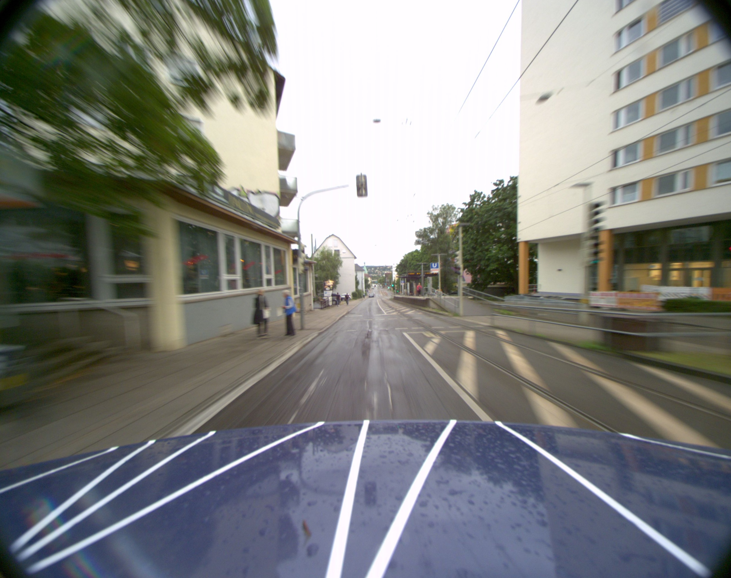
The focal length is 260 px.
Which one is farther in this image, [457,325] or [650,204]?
[650,204]

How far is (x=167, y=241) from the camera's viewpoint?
6511 millimetres

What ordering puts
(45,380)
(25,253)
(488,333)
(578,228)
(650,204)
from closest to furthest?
(45,380) → (25,253) → (488,333) → (650,204) → (578,228)

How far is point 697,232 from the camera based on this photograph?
56.1 feet

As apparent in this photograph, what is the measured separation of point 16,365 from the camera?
2.75m

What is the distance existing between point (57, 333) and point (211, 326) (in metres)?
3.18

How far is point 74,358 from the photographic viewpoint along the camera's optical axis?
5.31 metres

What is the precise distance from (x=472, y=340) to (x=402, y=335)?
262 centimetres

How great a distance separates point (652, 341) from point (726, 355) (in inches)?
127

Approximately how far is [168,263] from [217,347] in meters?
2.69

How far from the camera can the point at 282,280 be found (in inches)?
621

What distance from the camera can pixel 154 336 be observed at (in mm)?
6282

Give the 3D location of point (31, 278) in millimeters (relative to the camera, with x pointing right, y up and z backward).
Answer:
(-7601, 304, -5814)

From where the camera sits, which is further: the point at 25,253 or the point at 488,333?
the point at 488,333

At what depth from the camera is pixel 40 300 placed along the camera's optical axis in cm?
591

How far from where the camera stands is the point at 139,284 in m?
6.28

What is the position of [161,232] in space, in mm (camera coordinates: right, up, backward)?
(-5047, 1446, -6306)

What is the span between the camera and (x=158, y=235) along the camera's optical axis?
20.4 feet

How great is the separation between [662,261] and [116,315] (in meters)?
30.2

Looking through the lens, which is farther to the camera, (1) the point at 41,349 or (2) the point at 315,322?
(2) the point at 315,322

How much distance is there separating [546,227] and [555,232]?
1023 millimetres

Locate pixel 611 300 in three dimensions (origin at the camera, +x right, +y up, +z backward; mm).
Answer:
(14696, -499, -15431)

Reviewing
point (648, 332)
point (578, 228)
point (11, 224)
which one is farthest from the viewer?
point (578, 228)
